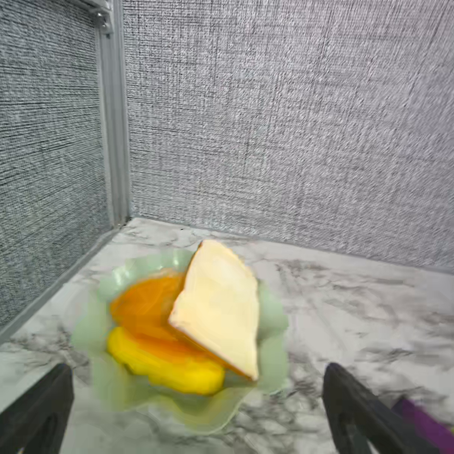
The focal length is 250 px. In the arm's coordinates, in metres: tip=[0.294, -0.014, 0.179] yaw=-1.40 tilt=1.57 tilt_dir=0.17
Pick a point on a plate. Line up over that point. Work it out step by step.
Plate: pixel (131, 271)
Where the gripper would land: below the image
Gap right in the image ≈ -0.072 m
Gap up in the image ≈ 0.226 m
Image right, in the arm's axes = (cos(yaw), sin(yaw)) = (cos(-1.40), sin(-1.40)) = (0.170, -0.985)
Image up, in the arm's axes = (-sin(yaw), cos(yaw)) = (0.985, 0.170)
Move = gap right * image right + gap up * image up = -0.072 * (0.170, -0.985) + 0.226 * (0.985, 0.170) = (0.210, 0.109) m
Target = tip + move = (0.294, -0.014) + (0.210, 0.109) = (0.504, 0.095) m
Distance to move = sqrt(0.210^2 + 0.109^2) = 0.237 m
Lined up before the move (within 0.02 m)? 0.237 >= 0.02, so no
